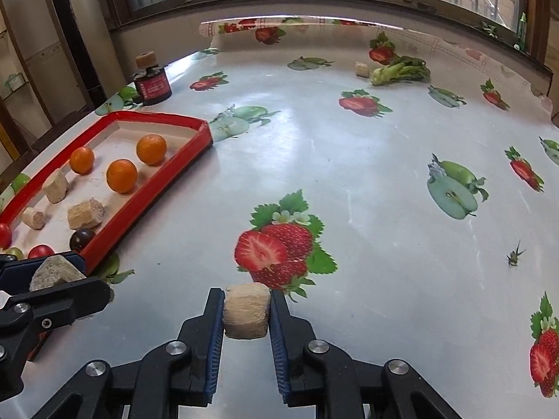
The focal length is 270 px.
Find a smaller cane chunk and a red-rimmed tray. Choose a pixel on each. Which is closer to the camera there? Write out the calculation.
Smaller cane chunk: at (245, 311), depth ~ 11.0 cm
Red-rimmed tray: at (112, 137), depth ~ 34.8 cm
Comparison: 11.0 < 34.8
Closer: smaller cane chunk
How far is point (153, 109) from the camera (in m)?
0.393
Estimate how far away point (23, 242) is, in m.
0.242
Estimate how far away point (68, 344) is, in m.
0.163
